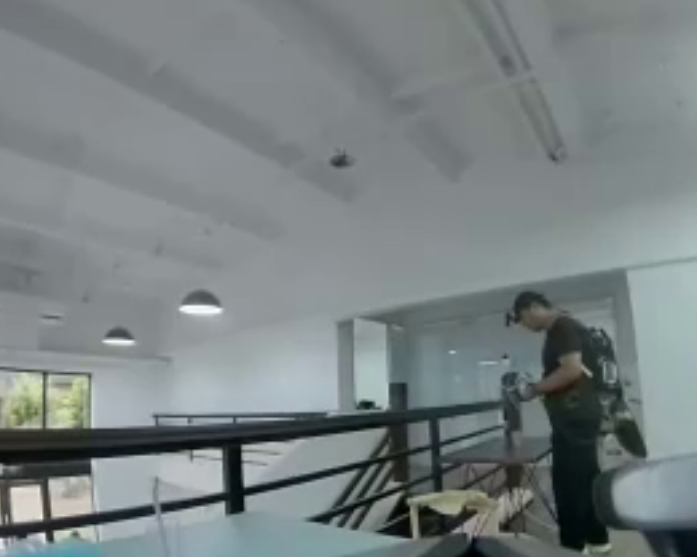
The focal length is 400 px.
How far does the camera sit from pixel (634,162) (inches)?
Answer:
134.5 in
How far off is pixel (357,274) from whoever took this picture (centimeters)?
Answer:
543.4 cm
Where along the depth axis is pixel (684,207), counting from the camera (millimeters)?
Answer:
3023 mm
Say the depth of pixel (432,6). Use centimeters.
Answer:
271.7 cm
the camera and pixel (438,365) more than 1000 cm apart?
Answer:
no
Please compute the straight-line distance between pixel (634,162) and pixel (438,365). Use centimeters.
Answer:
398.9 cm
